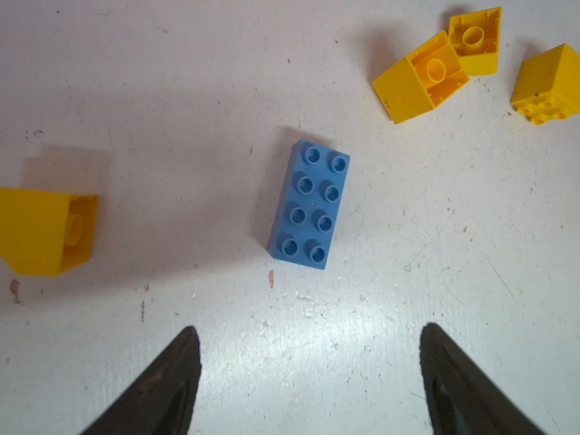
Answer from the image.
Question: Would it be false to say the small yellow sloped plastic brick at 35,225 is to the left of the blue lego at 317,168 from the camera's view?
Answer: no

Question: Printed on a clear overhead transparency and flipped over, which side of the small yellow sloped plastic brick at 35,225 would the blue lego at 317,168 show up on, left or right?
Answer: left

